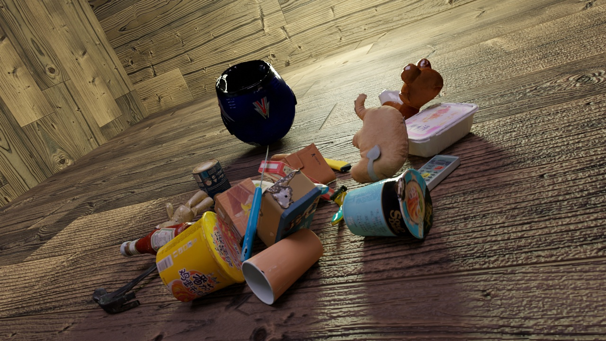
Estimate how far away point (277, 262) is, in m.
0.667
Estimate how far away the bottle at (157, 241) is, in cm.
91.0
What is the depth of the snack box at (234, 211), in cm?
87.1
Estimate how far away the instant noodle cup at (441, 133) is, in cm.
96.0
